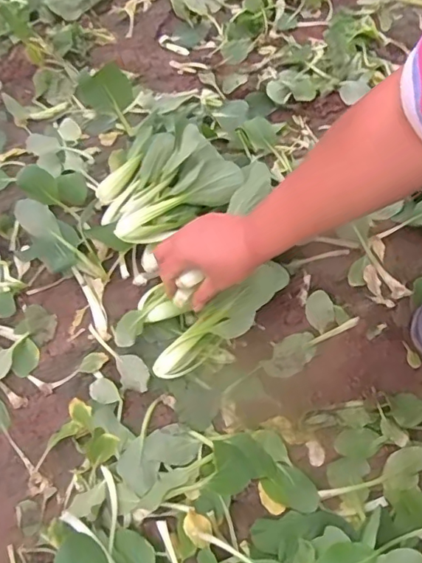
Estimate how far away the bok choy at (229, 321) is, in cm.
64.2
